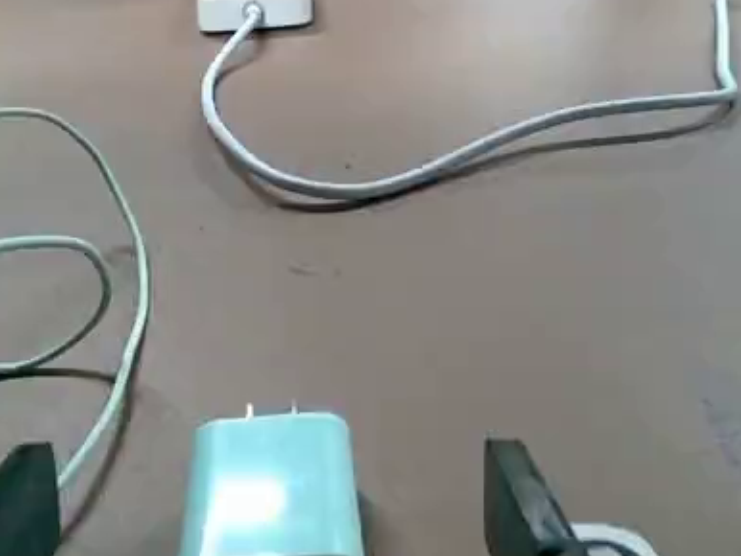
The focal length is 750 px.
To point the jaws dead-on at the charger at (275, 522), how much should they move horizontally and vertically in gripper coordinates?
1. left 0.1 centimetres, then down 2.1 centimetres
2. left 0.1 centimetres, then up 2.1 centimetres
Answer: 1
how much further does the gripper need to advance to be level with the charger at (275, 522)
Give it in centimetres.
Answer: 0.7 centimetres
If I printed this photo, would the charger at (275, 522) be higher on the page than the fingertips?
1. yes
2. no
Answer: 2
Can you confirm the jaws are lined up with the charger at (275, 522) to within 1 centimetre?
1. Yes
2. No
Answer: 2
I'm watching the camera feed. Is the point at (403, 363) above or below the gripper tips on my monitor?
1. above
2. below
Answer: 1
